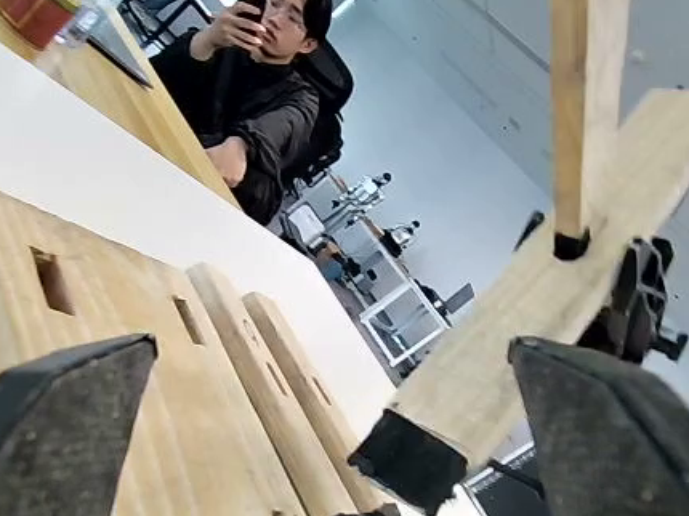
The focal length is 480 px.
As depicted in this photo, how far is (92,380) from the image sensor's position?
0.233 feet

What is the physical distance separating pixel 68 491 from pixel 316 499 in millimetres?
239

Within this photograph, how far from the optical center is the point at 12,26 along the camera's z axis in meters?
0.463

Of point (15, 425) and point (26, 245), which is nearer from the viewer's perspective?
point (15, 425)

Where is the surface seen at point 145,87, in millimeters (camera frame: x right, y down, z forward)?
(-309, -262, 761)

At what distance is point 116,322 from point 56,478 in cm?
17.0

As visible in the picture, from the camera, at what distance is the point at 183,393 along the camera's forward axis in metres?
0.226

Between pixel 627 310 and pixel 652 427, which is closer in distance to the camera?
pixel 652 427

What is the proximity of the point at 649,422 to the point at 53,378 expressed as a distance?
7.6 centimetres

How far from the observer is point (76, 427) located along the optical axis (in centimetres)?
6.6

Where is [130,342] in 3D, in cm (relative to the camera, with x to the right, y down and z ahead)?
(-4.0, 1.6, 8.7)

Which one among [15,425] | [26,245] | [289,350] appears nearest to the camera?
[15,425]

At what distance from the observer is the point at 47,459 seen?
59mm

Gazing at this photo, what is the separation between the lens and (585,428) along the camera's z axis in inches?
2.83

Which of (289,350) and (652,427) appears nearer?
(652,427)

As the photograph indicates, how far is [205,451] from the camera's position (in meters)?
0.211

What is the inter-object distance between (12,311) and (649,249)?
0.276 meters

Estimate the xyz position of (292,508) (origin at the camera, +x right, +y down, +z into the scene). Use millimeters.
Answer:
(-27, 128, 237)

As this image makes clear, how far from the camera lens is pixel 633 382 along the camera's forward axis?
2.64 inches

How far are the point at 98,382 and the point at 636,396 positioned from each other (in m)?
0.077

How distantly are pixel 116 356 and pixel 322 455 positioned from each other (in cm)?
24.5

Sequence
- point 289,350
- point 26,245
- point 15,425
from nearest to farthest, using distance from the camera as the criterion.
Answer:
point 15,425 < point 26,245 < point 289,350

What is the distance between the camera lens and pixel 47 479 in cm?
5.9
